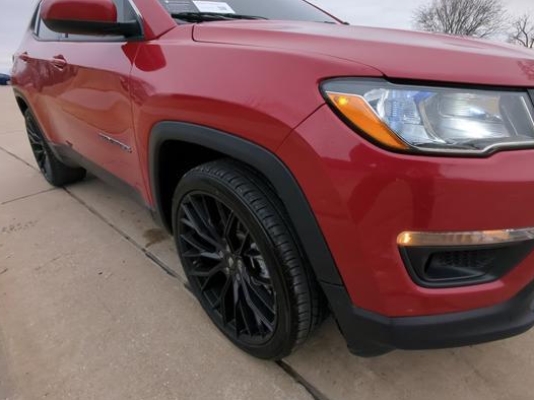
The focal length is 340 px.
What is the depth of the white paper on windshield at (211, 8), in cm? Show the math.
Opposite edges: (195, 6), (232, 8)
Real size ~ 18.9 cm
Apparent size = sqrt((232 - 195)**2 + (8 - 6)**2) = 37 px
Distance = focal length * real size / apparent size = 340 * 18.9 / 37 = 173.7 cm
